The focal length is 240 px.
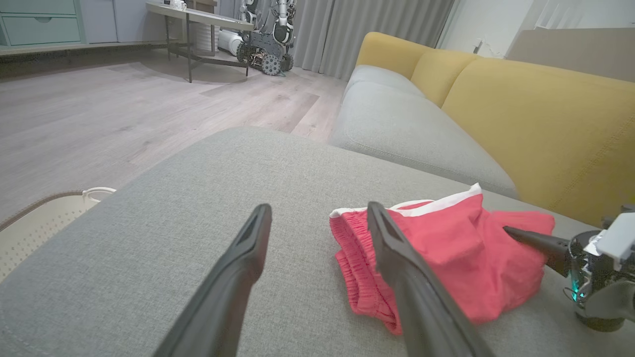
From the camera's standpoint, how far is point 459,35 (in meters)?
2.338

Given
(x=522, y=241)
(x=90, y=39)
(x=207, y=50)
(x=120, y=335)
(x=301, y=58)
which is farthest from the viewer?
(x=301, y=58)

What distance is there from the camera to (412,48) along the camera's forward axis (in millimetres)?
2426

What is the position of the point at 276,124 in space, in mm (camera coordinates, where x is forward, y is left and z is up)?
(1511, 258, 403)

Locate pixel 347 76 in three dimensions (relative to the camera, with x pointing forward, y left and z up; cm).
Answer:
(342.9, -42.4, 160.9)

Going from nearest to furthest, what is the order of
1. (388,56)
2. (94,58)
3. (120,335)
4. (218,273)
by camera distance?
(218,273), (120,335), (94,58), (388,56)

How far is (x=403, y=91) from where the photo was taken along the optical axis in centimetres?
155.3

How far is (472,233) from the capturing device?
0.267 m

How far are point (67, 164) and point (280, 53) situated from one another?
2.413m

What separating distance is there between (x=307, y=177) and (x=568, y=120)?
775mm

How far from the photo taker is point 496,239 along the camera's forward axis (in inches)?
11.25

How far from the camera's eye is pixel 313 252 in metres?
0.260

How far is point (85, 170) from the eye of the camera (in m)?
0.826

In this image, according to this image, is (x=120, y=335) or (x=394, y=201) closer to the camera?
(x=120, y=335)

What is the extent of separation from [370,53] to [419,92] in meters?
1.085

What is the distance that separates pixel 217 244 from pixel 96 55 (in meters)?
2.554

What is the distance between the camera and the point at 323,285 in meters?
0.234

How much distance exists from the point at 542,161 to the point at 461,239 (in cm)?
67.2

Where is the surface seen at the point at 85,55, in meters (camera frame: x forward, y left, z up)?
(1.781, 1.804, 1.040)

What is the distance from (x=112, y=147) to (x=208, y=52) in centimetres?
230.8

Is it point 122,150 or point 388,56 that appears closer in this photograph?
point 122,150

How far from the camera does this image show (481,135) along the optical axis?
1016 mm

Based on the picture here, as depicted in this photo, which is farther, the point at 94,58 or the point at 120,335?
the point at 94,58
